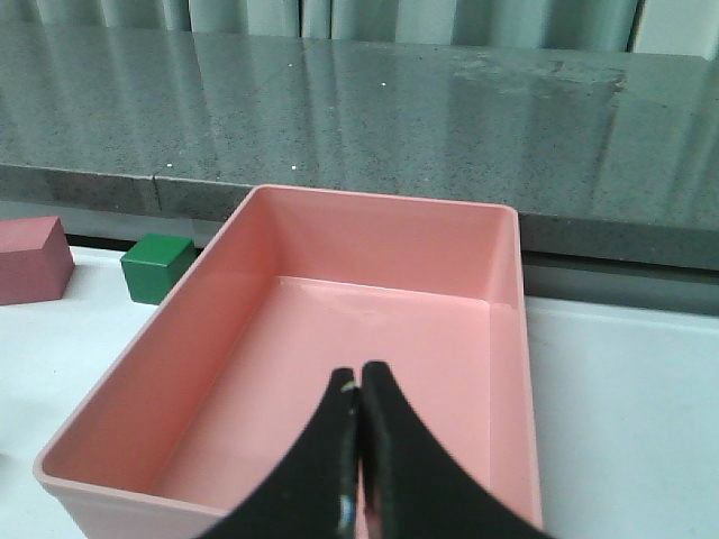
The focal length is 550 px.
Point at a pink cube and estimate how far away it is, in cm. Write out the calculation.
Pixel: (36, 258)
Opposite edges: (37, 218), (37, 301)
Span in the image = 301 - 218 = 83 px
Actual span ~ 7.9 cm
Depth = focal length * actual span / span in the image = 550 * 7.9 / 83 = 52.3 cm
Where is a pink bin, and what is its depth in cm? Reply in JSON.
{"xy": [316, 281], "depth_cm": 55.7}
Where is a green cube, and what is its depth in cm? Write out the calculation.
Pixel: (158, 258)
Opposite edges: (130, 292), (176, 237)
Span in the image = sqrt((176 - 130)**2 + (292 - 237)**2) = 72 px
Actual span ~ 6.7 cm
Depth = focal length * actual span / span in the image = 550 * 6.7 / 72 = 51.2 cm
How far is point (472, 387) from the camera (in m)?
0.442
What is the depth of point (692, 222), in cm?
48.8
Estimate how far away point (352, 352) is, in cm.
47.4
